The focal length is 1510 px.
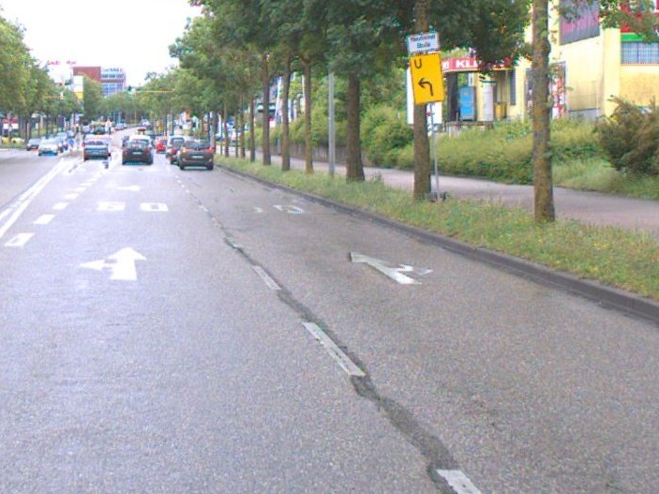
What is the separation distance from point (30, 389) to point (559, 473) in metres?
3.50

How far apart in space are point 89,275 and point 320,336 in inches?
229

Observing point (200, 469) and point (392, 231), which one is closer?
point (200, 469)

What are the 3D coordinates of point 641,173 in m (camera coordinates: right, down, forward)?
(7.46, -1.69, 37.24)

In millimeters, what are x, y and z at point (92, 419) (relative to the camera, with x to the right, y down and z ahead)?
(-1314, 910, 8367)

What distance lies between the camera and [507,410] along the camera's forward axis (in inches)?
363

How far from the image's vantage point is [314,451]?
7790 mm

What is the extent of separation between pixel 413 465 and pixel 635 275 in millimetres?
9094

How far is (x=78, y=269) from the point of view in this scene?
715 inches

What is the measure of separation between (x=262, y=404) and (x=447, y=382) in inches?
63.9

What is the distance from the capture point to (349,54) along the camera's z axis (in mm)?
37057

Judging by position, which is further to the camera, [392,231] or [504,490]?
[392,231]

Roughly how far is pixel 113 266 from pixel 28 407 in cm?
990

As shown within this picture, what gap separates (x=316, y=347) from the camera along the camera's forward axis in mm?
11745

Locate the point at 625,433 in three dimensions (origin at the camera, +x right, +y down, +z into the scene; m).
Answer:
(1.61, 0.97, 8.60)

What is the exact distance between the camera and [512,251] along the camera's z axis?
67.8ft

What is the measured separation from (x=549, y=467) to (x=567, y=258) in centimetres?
1093

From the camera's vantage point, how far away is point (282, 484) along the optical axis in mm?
6962

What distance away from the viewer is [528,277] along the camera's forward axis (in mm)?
18234

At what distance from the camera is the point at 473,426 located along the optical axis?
863 centimetres
